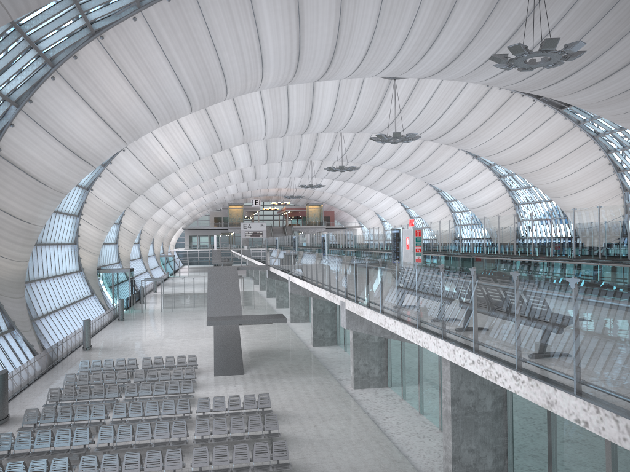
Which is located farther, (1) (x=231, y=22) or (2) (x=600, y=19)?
(2) (x=600, y=19)

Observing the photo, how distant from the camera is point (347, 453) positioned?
53.9ft

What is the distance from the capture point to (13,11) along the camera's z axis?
13569 mm

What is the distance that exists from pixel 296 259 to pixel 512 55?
1950 cm

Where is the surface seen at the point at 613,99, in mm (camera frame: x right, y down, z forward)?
(19321, -8815, 35291)

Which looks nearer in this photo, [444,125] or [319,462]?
[319,462]

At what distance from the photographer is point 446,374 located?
14260 millimetres

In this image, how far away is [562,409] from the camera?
5113 millimetres

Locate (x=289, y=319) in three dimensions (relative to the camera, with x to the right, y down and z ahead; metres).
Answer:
(-2.12, 6.97, 45.29)

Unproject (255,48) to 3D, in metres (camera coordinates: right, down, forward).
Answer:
(-2.98, -9.32, 27.07)

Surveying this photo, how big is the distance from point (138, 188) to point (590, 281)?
45167 millimetres

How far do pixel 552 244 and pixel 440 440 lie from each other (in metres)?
7.26

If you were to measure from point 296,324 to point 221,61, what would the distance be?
22.3 meters

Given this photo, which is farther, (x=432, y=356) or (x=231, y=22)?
(x=231, y=22)

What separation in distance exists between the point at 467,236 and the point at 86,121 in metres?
18.3

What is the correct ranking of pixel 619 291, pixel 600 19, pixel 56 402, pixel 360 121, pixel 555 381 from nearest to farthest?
pixel 619 291 < pixel 555 381 < pixel 56 402 < pixel 600 19 < pixel 360 121

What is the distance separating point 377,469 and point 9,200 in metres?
21.2

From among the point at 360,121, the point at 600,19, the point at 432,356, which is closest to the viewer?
the point at 432,356

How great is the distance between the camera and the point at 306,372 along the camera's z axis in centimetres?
2669

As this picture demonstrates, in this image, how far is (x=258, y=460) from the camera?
582 inches

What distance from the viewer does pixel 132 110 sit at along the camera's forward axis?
27.2m

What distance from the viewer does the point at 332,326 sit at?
3386 cm

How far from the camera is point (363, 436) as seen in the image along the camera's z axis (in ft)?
58.4
